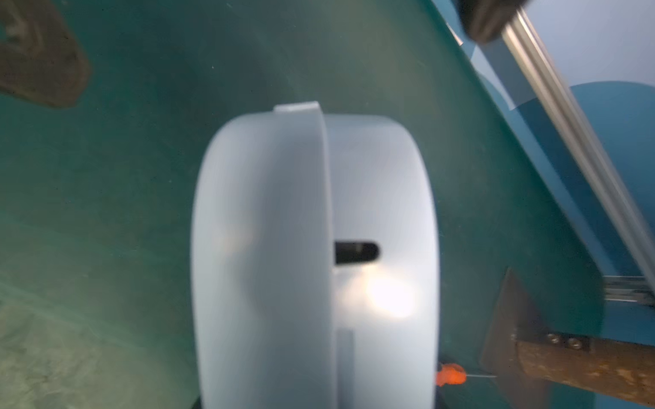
The spot at (601, 37) and the spot at (616, 253): which is further from the camera?
Answer:
The spot at (616, 253)
The spot at (406, 144) is less than 0.2m from camera, true? Yes or no?
Answer:
Yes
For this image, is the camera closer to the spot at (604, 257) or not, when compared with the spot at (572, 152)? Yes or no?
Answer:
No
Give an estimate of the distance between the spot at (606, 293) and the spot at (601, 37). (Unit: m) Round it.
Answer:
0.44m
Using depth, how far is the spot at (616, 253) from the spot at (604, 257)? (Unit: m) Round it.
Answer:
0.02m
Based on this photo, what's the distance between the spot at (544, 93) and the spot at (406, 144)? (Unit: m) Round it.
Answer:
0.53m
